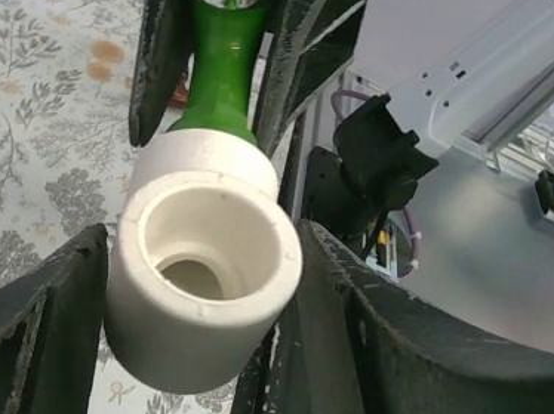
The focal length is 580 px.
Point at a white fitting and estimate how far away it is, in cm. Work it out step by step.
Position in the image: (208, 252)
Endpoints: (179, 392), (232, 136)
Size in the image = sqrt((232 - 179)**2 + (392 - 136)**2) = 261 px
True size ~ 5.8 cm
Depth = focal length * true size / size in the image = 580 * 5.8 / 261 = 12.9 cm
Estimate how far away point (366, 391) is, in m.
0.081
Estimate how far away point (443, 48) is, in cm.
79.9
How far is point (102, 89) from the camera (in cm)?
62.2
